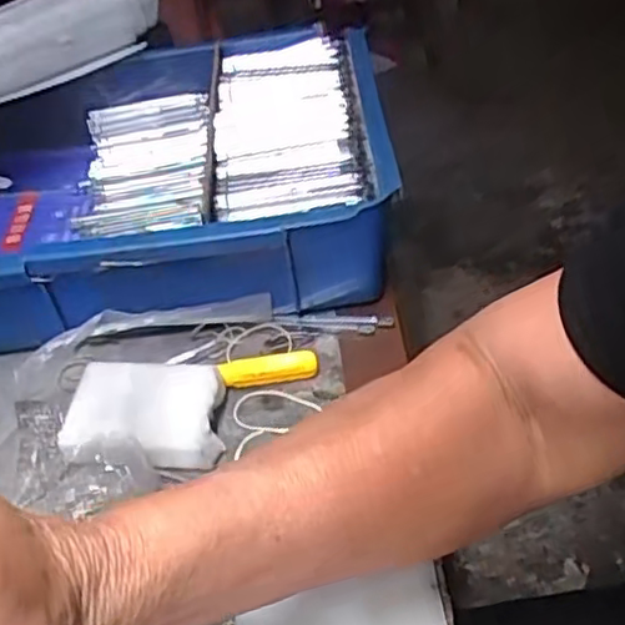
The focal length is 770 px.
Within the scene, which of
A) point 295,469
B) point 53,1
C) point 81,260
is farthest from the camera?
point 53,1

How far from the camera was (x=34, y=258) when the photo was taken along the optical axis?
44.3cm

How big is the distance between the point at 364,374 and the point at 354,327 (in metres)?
0.03

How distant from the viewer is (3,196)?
643 mm

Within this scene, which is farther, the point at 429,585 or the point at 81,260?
the point at 81,260

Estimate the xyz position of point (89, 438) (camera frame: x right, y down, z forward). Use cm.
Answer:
(-11.8, 6.7, 40.4)

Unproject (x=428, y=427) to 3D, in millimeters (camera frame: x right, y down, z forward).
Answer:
(41, 41, 273)

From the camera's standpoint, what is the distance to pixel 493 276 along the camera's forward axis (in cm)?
146.6

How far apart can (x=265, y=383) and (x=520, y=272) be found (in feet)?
3.56

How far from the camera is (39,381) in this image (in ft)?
1.46

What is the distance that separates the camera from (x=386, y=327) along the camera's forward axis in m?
0.47

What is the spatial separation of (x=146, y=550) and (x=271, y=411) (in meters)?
0.23

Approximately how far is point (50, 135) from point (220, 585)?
524mm

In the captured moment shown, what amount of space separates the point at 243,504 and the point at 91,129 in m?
0.49

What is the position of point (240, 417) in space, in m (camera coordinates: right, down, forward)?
(-0.042, 0.061, 0.446)

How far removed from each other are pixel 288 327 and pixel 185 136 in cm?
23.5

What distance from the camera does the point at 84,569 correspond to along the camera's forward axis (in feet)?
0.67

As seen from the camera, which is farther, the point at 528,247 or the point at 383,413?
the point at 528,247

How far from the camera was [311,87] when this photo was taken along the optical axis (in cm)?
59.1

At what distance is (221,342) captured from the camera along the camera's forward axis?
1.602ft

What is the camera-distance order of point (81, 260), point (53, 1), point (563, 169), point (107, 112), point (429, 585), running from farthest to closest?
point (563, 169) > point (107, 112) > point (53, 1) > point (81, 260) > point (429, 585)

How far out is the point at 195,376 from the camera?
43.3cm
